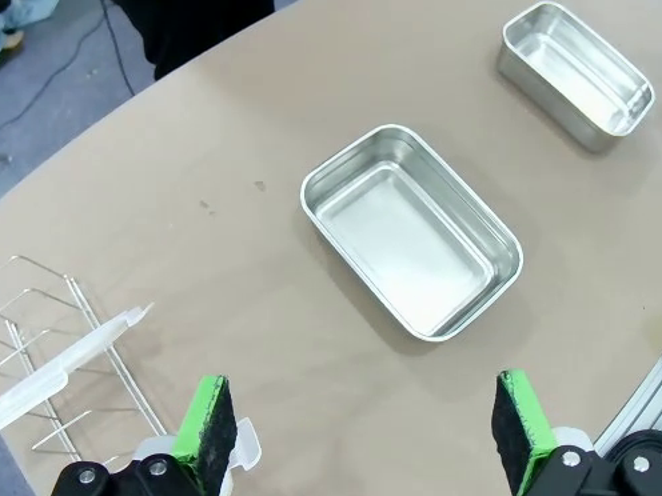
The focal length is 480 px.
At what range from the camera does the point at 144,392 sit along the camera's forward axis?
406mm

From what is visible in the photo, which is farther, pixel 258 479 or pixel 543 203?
pixel 543 203

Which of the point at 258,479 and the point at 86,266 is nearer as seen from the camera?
the point at 258,479

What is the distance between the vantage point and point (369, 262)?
17.63 inches

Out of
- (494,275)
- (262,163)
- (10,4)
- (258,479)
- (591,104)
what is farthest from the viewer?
(10,4)

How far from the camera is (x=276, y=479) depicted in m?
0.384

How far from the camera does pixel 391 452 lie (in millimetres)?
392

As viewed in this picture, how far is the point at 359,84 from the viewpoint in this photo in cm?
51.4

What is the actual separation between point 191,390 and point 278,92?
320 millimetres

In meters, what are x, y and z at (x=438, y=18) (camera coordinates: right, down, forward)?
(0.133, -0.290, 0.553)

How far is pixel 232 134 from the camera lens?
1.612 ft

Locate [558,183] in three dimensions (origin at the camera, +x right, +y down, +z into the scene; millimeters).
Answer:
(244, -70, 479)

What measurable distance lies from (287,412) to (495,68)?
0.446 metres

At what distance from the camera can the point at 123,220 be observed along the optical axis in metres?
0.459

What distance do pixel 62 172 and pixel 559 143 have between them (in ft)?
1.831

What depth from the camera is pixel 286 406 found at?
15.95 inches

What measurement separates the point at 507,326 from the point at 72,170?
48.0 centimetres

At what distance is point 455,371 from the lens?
415 mm

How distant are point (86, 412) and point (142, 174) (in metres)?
0.246

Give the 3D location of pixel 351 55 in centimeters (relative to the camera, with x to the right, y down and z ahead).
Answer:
(2.3, -22.2, 52.8)

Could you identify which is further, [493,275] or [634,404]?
[634,404]

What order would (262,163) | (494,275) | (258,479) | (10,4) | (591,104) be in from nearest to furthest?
1. (258,479)
2. (494,275)
3. (262,163)
4. (591,104)
5. (10,4)

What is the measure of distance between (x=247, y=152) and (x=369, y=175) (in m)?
0.126
